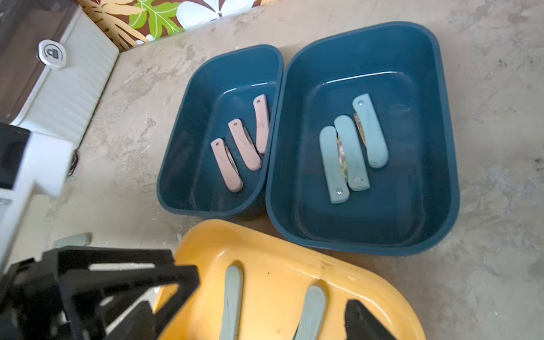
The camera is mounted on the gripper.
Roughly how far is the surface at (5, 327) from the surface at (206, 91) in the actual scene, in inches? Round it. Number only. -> 15
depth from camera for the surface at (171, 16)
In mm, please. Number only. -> 624
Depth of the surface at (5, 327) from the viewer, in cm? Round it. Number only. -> 10
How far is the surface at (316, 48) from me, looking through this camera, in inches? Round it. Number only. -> 13
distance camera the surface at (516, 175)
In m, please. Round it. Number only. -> 0.27
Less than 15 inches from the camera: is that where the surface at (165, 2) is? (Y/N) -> N
